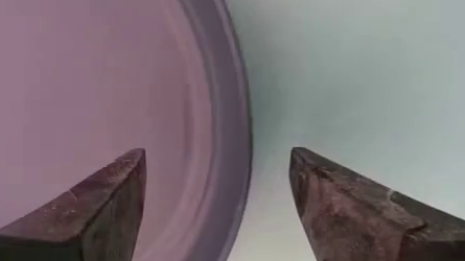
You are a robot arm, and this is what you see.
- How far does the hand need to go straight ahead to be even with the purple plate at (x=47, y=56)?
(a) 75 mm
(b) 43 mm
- b
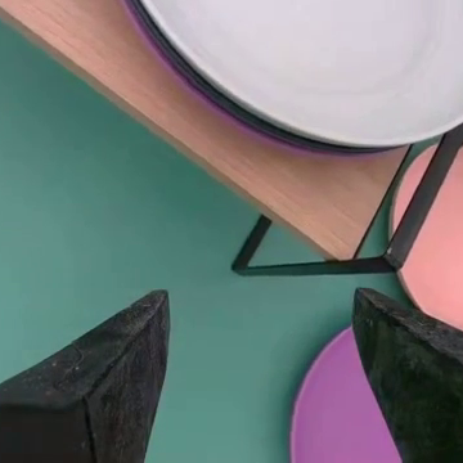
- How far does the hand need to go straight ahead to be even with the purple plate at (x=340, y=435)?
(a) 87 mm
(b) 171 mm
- b
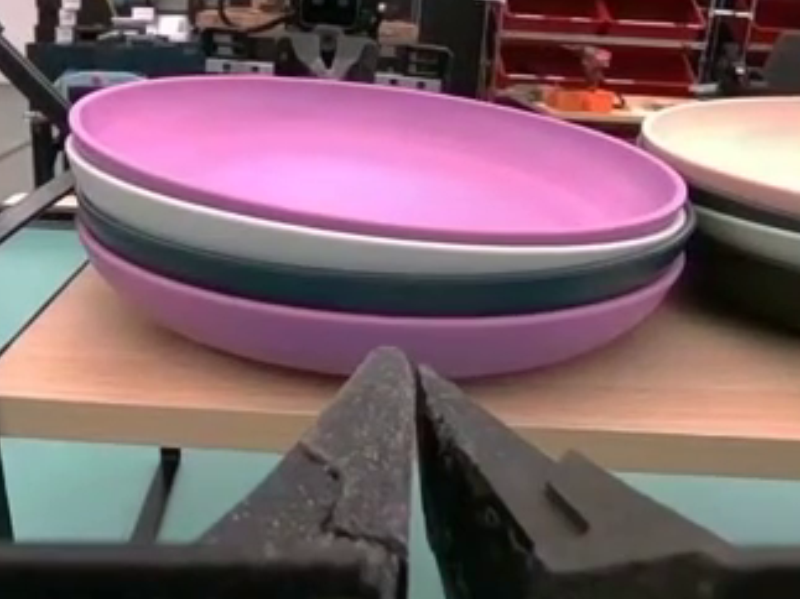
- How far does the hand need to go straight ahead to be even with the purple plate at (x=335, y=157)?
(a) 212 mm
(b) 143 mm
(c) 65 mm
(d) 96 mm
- a
